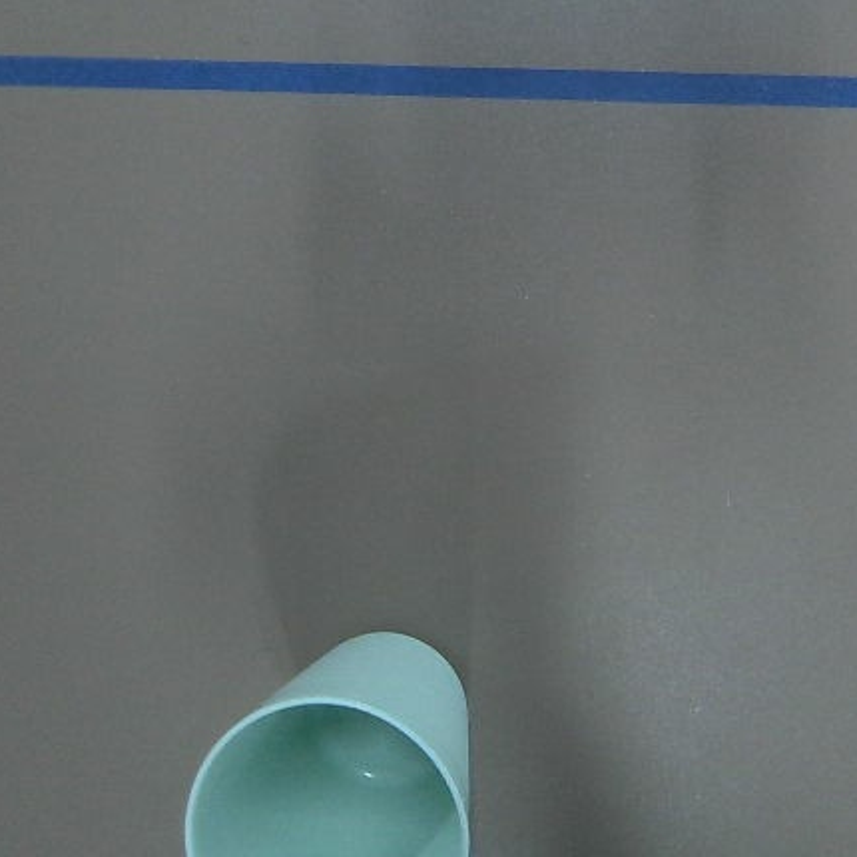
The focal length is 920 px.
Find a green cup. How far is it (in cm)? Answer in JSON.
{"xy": [345, 766], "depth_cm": 31.9}
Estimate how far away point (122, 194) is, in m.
0.32
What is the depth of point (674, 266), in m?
0.31
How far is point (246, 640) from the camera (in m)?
0.33
